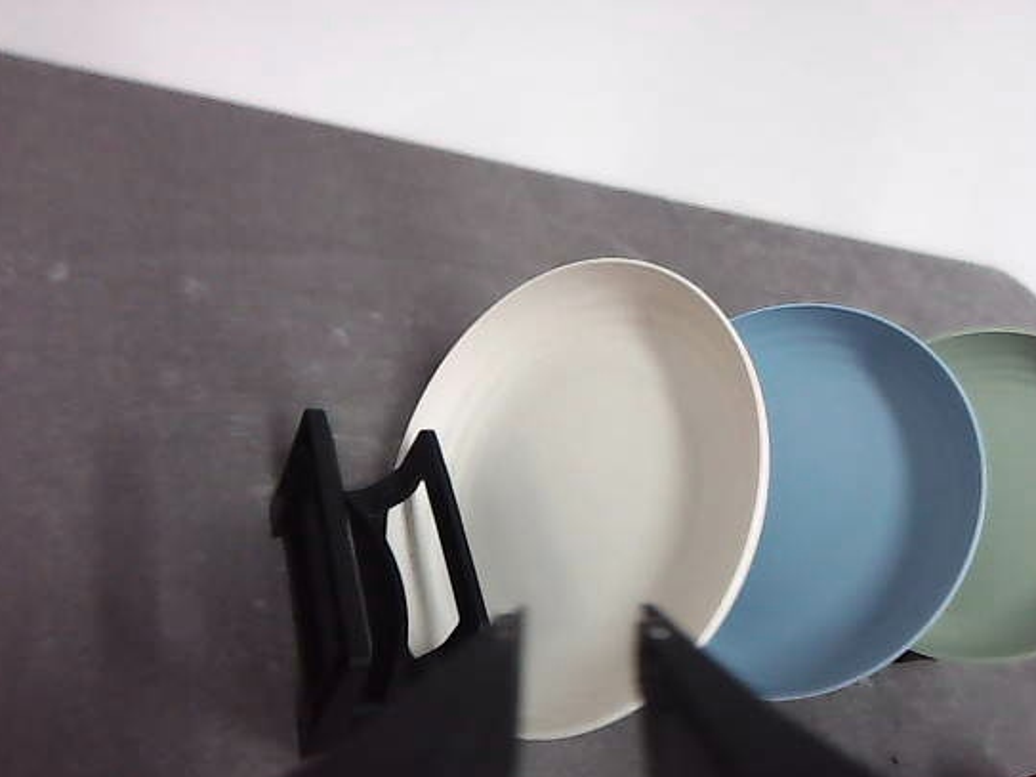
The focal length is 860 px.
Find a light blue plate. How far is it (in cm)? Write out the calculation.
Pixel: (878, 468)
Edges: (838, 686), (867, 314)
Size in the image = √((867 − 838)² + (686 − 314)²) = 373 px
Actual size ≈ 18.0 cm
Distance = focal length × actual size ÷ size in the image = 860 × 18.0 ÷ 373 = 41.5 cm
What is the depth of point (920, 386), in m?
0.407
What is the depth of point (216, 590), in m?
0.383
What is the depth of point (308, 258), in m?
0.548
